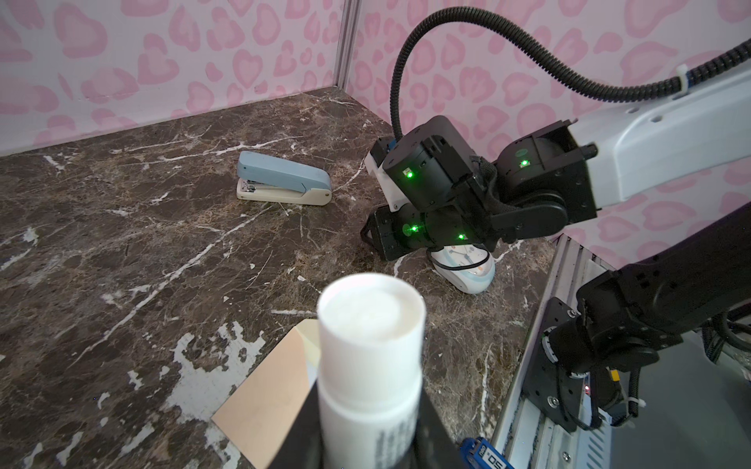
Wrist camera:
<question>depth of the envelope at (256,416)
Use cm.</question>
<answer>I'd say 26.5 cm.</answer>
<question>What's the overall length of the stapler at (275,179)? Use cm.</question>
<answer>Somewhere around 13.9 cm.</answer>
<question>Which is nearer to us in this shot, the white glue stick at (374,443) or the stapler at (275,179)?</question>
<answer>The white glue stick is the nearer one.</answer>
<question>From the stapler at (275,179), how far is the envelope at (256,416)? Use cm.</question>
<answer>About 29.1 cm apart.</answer>
